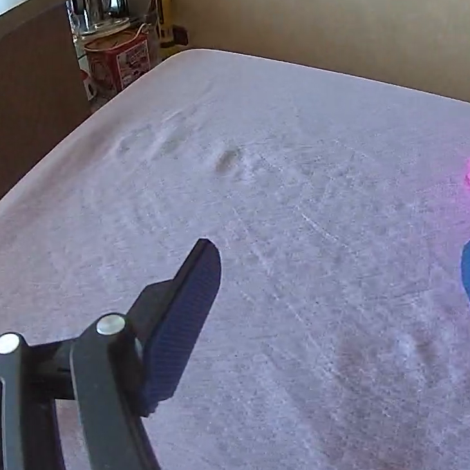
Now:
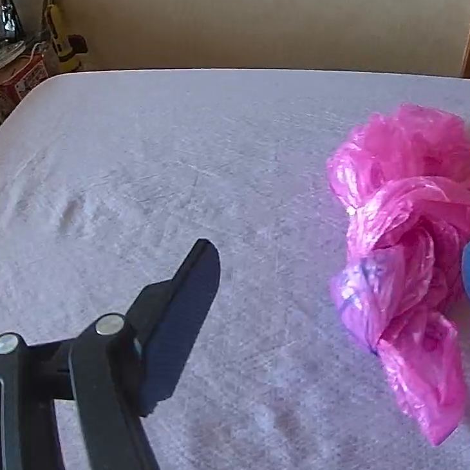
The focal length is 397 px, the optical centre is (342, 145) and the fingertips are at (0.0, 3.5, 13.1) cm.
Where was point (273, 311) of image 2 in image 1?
[419, 264]
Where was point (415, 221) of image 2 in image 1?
out of view
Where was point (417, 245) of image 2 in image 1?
out of view
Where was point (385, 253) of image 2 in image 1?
out of view
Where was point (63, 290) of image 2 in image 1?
[218, 220]
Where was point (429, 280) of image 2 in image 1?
out of view
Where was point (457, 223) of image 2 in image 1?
out of view
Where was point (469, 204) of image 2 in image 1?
out of view
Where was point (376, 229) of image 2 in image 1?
out of view
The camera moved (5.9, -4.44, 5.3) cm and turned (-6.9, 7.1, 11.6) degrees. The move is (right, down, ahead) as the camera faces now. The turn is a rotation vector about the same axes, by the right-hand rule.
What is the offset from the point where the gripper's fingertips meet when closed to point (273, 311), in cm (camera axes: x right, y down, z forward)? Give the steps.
In image 1: (419, 264)
Lens distortion: too large to triangulate
Depth by eye ≈ 17.3 cm
Right of the camera ≈ -3.2 cm
Down from the camera ≈ 7.8 cm
From the fingertips = (right, down, depth) - fingertips = (-3.2, 7.8, 17.3) - (0.0, 3.5, 13.1) = (-3.2, 4.3, 4.2) cm
Between the fingers? no
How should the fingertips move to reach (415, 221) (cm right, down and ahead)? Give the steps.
In image 1: out of view, so can't triangulate
Depth by eye ≈ 15.7 cm
Right of the camera = (x - centre x) · depth / focal length = (415 - 342) · 15.7 / 397 = 2.9 cm
Down from the camera = (y - centre y) · depth / focal length = (221 - 145) · 15.7 / 397 = 3.0 cm
From the fingertips = (right, down, depth) - fingertips = (2.9, 3.0, 15.7) - (0.0, 3.5, 13.1) = (2.9, -0.5, 2.6) cm
Between the fingers? no
